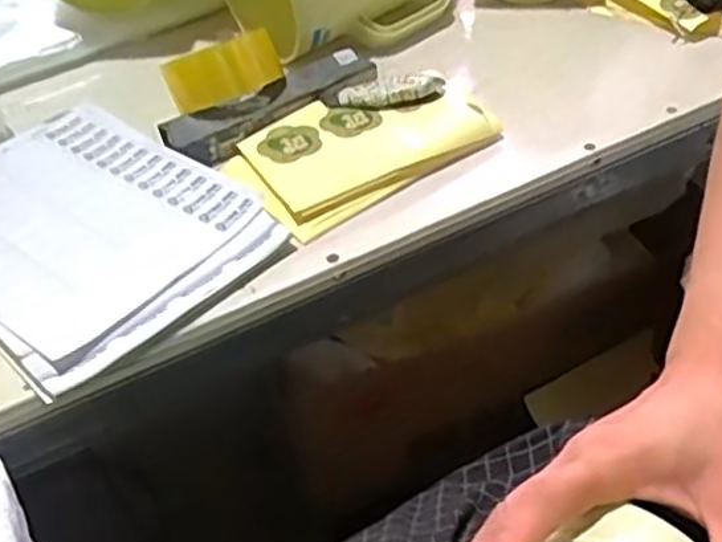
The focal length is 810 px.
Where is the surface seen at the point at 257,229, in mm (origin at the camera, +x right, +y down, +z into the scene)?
(-78, -31, 622)

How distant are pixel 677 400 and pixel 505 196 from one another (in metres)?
0.30

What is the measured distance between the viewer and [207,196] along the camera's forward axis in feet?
2.14

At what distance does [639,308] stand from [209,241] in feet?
1.92

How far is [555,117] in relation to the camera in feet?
2.31

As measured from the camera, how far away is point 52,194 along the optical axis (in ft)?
2.31

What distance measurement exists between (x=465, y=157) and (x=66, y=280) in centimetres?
32.6

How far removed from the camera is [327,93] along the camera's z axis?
28.73 inches

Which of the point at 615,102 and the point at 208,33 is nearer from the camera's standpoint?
the point at 615,102

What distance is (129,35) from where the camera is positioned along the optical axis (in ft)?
2.88

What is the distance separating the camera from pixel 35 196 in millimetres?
699

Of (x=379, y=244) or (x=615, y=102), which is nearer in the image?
(x=379, y=244)

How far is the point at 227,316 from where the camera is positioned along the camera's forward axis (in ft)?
1.93

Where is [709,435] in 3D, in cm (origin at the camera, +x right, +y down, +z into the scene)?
(15.9, 7.5, 36.5)

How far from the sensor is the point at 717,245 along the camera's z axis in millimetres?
426

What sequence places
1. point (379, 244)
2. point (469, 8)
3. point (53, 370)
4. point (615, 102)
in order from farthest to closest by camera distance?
point (469, 8)
point (615, 102)
point (379, 244)
point (53, 370)

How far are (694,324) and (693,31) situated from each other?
1.514 ft

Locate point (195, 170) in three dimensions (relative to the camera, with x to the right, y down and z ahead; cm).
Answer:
(-13.6, -8.3, 67.9)

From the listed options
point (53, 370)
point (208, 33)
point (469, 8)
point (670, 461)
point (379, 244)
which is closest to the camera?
point (670, 461)

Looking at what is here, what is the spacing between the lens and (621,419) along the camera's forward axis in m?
0.39

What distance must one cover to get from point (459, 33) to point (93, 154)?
0.39 meters

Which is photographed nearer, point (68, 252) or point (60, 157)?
point (68, 252)

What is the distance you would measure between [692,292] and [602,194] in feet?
0.95
